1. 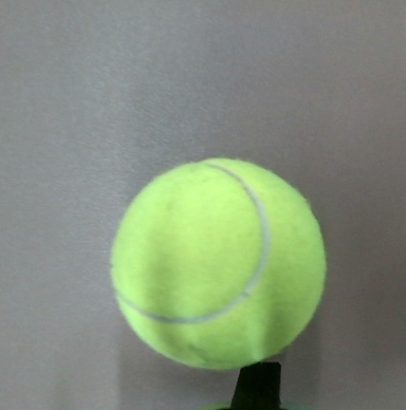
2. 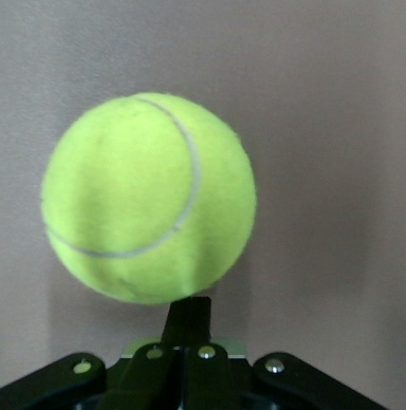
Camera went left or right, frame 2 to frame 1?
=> left
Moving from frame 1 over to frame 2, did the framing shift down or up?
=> down
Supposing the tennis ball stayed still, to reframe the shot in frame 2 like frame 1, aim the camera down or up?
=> up
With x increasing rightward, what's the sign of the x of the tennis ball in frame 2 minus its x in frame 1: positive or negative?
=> negative
